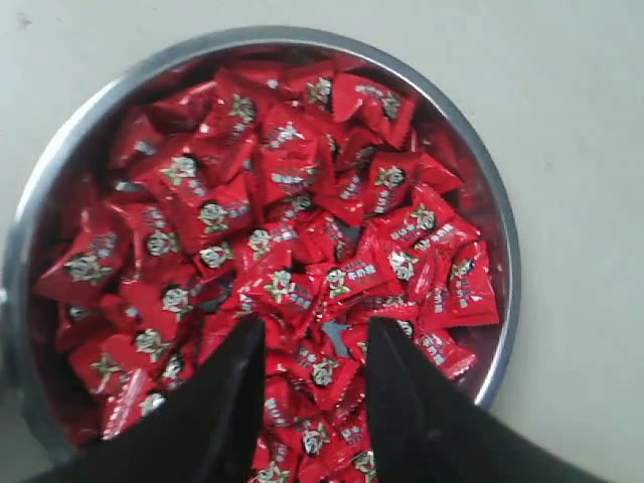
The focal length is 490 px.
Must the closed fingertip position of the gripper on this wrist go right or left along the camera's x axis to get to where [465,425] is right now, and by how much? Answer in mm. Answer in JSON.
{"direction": "right", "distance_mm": 22}

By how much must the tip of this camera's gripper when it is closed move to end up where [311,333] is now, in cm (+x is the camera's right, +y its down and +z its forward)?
(-0.4, 2.5, 12.9)

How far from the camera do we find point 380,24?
11.28 inches

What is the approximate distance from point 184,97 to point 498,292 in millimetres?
185

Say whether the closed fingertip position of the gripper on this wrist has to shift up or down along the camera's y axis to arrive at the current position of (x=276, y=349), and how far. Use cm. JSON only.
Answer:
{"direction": "down", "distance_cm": 2.9}

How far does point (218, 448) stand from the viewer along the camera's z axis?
66 mm

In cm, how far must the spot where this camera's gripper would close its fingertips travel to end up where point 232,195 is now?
12.8

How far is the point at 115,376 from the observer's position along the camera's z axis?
0.713 feet

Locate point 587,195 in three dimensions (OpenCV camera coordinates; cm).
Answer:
(17.0, -1.6, 31.9)

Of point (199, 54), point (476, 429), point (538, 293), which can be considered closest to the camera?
point (476, 429)

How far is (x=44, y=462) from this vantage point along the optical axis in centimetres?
22.4

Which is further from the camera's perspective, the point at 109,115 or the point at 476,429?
the point at 109,115

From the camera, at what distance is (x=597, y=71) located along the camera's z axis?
32.6cm

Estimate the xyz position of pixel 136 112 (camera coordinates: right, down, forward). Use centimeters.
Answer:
(-8.2, -4.8, 22.1)

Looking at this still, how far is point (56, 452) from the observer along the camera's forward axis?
193 mm

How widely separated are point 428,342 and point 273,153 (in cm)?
12.8

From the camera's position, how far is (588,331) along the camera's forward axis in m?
0.313

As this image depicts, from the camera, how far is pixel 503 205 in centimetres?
25.9

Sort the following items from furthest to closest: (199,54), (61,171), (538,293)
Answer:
(538,293), (199,54), (61,171)

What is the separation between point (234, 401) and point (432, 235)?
0.672ft

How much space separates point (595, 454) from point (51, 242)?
0.327 meters

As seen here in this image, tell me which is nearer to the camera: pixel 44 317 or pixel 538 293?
pixel 44 317

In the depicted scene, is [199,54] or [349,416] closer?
[199,54]

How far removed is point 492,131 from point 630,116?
106 mm

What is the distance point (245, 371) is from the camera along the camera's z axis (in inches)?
3.48

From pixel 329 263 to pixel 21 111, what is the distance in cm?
16.2

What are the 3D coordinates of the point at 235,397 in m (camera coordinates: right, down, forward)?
(-0.014, 0.029, 0.081)
